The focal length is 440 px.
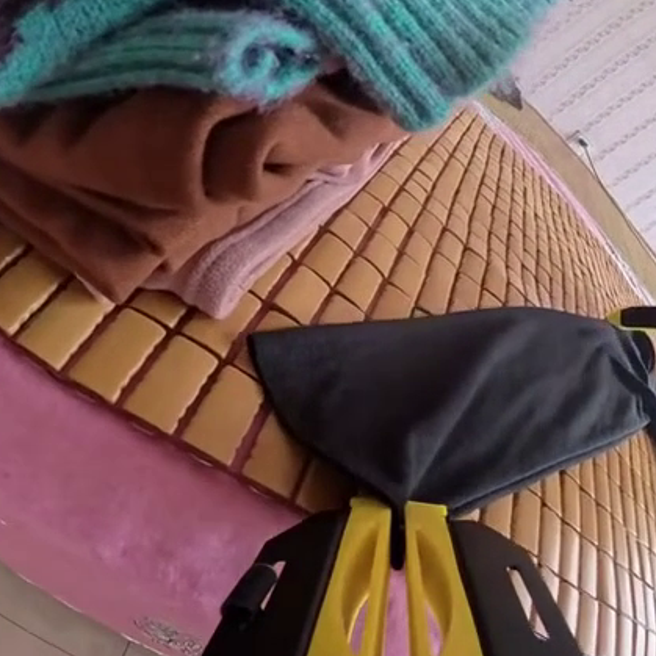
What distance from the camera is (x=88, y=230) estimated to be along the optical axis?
0.177 m

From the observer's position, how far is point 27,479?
18.8 centimetres

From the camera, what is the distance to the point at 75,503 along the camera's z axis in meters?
0.192

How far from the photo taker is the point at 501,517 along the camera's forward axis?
11.01 inches

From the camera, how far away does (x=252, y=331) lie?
0.264 m

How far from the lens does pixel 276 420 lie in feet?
0.758

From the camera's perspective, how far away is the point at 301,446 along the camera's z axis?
0.740ft

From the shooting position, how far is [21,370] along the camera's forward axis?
18.8 centimetres

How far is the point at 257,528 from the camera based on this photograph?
0.199 metres
